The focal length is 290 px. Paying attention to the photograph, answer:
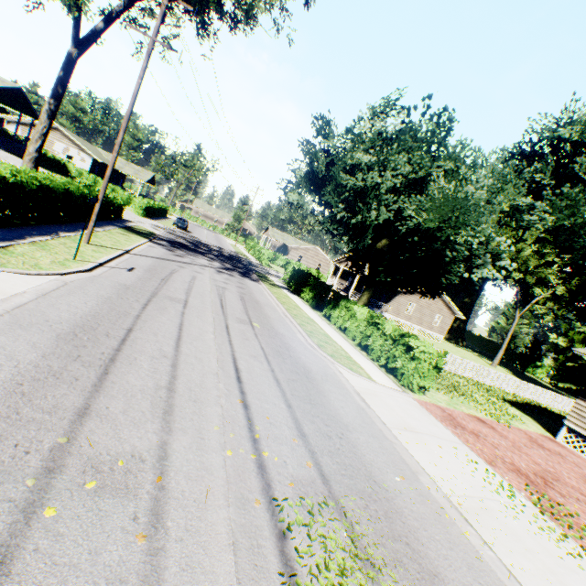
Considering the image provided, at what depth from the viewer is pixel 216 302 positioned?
42.7 feet

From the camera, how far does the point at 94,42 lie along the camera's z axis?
1555cm

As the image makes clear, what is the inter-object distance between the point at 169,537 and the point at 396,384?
1063cm

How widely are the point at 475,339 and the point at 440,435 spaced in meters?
73.0

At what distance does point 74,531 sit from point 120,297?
724 centimetres

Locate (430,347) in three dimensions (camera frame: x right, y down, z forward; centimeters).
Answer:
(568, 224, 1207)

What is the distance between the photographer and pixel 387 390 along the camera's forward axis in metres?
11.0

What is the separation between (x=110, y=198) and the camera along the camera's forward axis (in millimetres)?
22359

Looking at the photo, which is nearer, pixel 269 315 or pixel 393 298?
pixel 269 315

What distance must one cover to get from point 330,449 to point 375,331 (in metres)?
9.89

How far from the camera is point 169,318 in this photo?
9039mm

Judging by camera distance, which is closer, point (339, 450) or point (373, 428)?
point (339, 450)

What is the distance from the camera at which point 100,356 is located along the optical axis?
571 centimetres

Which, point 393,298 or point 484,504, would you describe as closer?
point 484,504

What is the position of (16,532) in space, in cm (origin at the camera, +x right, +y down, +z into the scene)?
(-254, 220, 269)

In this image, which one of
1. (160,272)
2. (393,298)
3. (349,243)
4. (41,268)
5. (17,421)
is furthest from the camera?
(393,298)

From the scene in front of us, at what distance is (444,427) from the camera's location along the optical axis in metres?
9.92

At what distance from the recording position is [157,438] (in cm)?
441

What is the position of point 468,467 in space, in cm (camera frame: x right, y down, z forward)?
(459, 457, 768)

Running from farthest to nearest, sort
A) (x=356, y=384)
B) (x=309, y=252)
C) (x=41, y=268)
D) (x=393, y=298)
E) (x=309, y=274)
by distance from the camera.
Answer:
(x=309, y=252) → (x=393, y=298) → (x=309, y=274) → (x=356, y=384) → (x=41, y=268)

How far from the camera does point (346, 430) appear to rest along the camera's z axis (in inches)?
273

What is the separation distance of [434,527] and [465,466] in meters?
3.39

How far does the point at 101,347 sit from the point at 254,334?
5.51m
